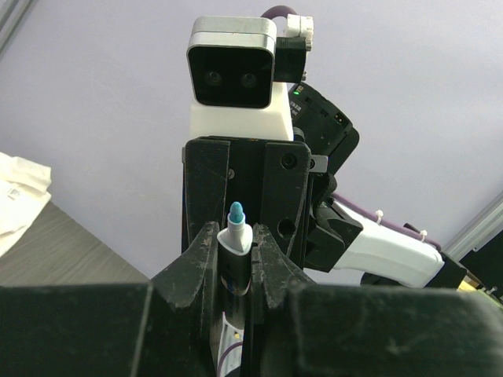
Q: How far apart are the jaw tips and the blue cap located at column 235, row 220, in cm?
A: 3.7
